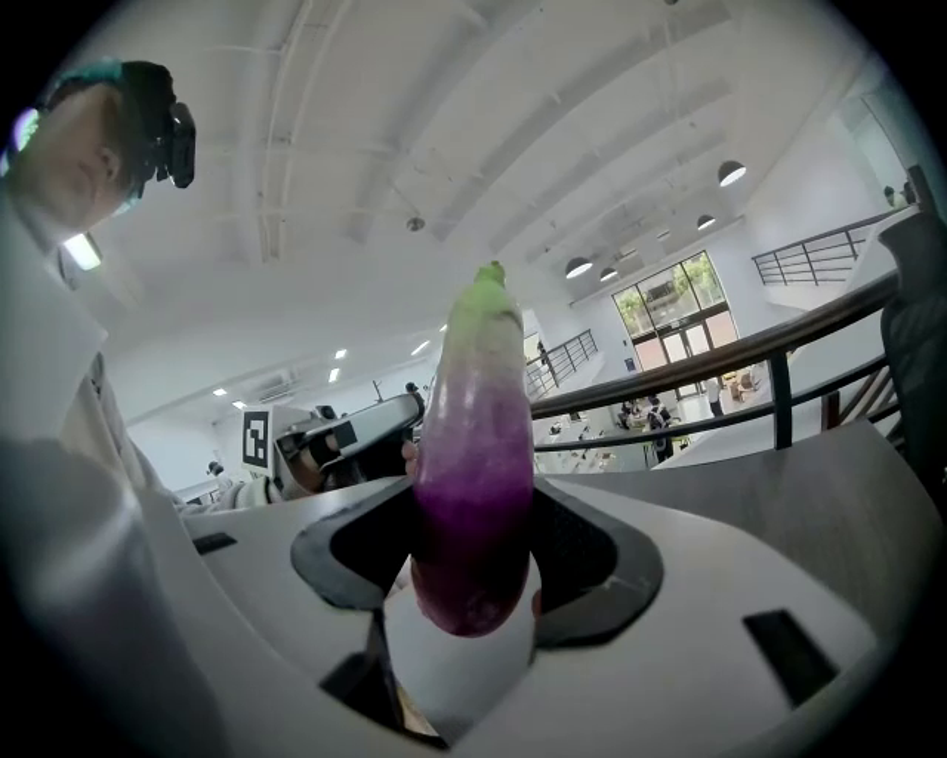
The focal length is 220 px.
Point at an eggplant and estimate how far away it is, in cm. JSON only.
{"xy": [475, 456], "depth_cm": 8.0}
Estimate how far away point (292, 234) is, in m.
1.89
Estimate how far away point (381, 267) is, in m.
2.84
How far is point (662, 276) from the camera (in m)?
5.25
